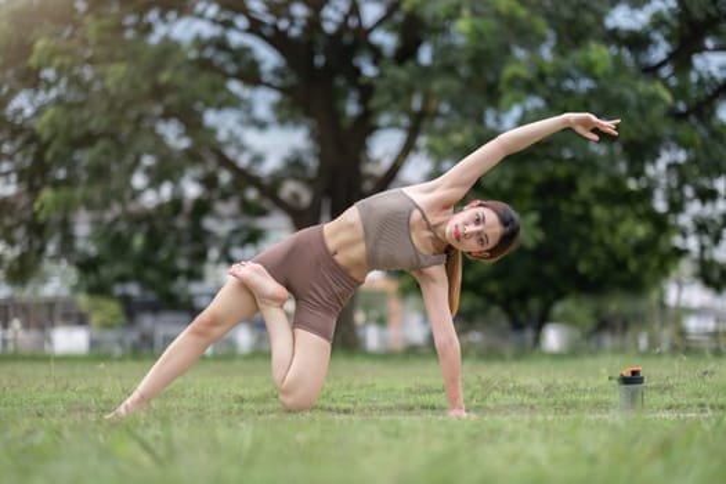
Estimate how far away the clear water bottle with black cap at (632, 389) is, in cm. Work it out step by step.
Endpoints: (630, 367), (633, 411)
Actual size: about 23.4 cm
Size in pixels = sqrt((633 - 630)^2 + (411 - 367)^2) = 44 px
Focal length: about 970 px
Depth = focal length * actual size / size in pixels = 970 * 23.4 / 44 = 515.9 cm
